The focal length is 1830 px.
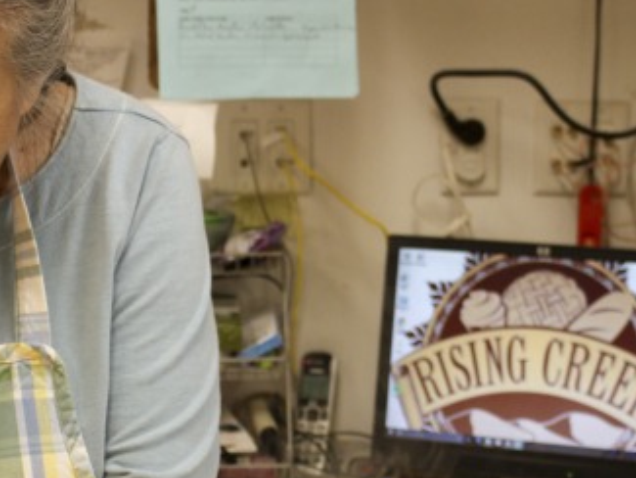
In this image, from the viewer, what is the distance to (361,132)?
250cm

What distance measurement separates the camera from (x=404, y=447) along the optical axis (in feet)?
7.78

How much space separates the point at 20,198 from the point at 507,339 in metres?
1.04

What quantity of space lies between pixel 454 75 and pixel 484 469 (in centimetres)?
54

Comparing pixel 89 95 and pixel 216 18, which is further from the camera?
pixel 216 18

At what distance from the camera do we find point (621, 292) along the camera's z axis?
7.57 ft

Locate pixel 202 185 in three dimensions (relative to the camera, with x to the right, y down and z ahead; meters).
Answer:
(-0.15, -0.07, 2.45)

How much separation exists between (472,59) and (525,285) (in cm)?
34

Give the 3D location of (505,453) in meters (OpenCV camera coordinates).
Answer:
(0.24, 0.27, 2.32)

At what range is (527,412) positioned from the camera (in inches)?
91.3

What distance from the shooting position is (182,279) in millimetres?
1414

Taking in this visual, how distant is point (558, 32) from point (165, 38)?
0.58m

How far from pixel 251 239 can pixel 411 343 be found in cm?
25

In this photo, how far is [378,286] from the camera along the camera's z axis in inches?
99.8

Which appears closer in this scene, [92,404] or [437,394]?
[92,404]

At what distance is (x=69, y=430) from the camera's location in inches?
54.8

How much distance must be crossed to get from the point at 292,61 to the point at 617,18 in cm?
51

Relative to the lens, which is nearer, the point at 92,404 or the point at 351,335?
the point at 92,404

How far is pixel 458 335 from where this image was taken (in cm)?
236

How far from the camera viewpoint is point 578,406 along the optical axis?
2306mm

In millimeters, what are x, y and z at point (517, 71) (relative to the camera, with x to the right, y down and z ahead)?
(271, -226, 2486)
